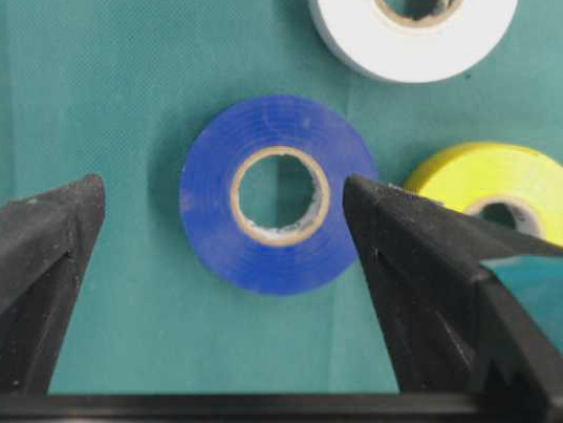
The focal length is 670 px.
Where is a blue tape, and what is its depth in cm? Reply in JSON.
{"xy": [277, 121], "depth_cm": 24.3}
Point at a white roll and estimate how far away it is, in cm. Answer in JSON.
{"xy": [391, 47], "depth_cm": 24.1}
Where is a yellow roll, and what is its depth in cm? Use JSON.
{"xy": [469, 176], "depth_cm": 24.8}
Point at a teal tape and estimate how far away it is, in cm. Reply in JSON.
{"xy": [534, 276], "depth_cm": 9.6}
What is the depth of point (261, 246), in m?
0.248
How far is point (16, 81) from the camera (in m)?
0.256
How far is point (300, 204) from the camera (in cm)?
26.5
